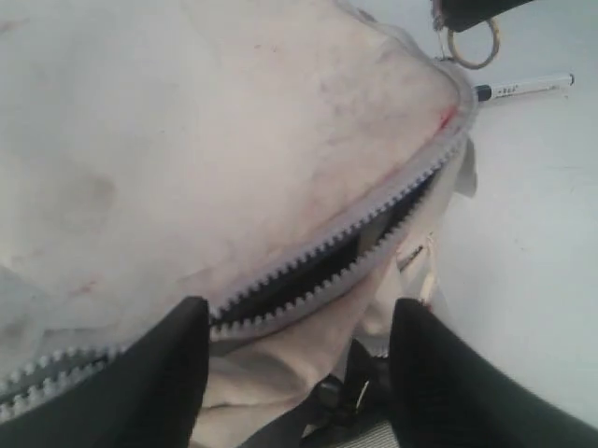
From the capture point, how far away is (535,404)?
0.244 feet

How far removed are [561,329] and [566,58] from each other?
0.895 ft

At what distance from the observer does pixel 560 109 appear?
0.41 meters

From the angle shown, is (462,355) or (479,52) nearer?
(462,355)

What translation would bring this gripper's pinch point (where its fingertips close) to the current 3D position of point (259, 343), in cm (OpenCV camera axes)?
(-1.5, 1.8, 4.3)

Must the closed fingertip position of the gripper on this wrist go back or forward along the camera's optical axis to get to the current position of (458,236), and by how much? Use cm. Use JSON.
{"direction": "forward", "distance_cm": 20.3}

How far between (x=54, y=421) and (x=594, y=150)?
440 mm

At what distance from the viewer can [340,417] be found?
0.20m

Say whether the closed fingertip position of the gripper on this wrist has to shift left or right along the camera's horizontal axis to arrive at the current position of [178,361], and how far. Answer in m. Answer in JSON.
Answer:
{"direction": "left", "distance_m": 0.024}

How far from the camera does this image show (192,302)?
10.8 cm

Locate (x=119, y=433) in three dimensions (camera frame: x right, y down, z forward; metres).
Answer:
(-0.023, 0.030, 0.061)

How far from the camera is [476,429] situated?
0.230ft

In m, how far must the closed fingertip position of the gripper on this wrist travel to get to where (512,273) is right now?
0.25

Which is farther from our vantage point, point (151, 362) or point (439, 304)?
point (439, 304)

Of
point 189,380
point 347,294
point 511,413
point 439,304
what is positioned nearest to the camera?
point 511,413

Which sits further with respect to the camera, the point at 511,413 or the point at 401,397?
the point at 401,397

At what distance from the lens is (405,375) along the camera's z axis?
106mm

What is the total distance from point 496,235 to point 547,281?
0.144ft

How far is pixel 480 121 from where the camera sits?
1.253ft

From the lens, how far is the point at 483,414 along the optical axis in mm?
70

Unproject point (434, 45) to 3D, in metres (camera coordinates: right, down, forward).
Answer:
(0.121, -0.139, 0.407)

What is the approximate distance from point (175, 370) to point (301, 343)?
0.08 meters

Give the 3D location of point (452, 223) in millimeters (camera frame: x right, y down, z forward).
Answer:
(110, 14, 327)

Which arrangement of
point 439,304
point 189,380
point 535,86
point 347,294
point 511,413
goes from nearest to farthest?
1. point 511,413
2. point 189,380
3. point 347,294
4. point 439,304
5. point 535,86

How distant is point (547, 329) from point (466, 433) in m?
0.27

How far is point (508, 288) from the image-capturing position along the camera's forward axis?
31.1 centimetres

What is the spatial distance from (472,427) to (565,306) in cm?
28.6
